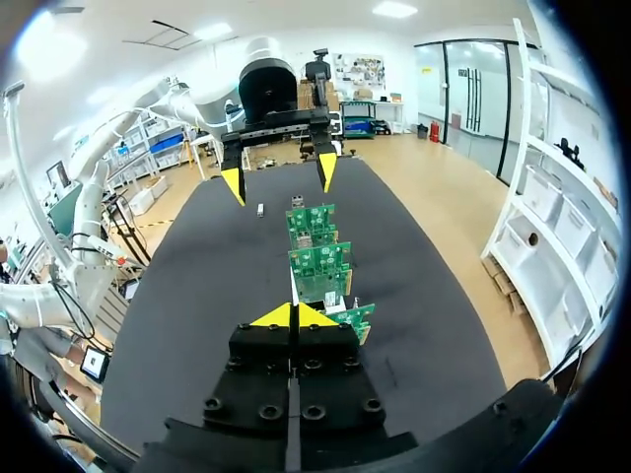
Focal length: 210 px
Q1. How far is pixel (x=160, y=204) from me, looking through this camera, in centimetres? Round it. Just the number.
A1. 254

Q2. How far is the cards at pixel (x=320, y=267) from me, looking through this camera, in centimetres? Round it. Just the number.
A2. 23

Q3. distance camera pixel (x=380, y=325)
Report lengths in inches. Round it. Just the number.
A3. 11

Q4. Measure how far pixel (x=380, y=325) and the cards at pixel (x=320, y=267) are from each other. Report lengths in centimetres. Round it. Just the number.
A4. 14

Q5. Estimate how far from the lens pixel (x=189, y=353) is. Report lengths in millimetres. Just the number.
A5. 256

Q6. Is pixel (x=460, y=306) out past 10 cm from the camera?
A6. yes

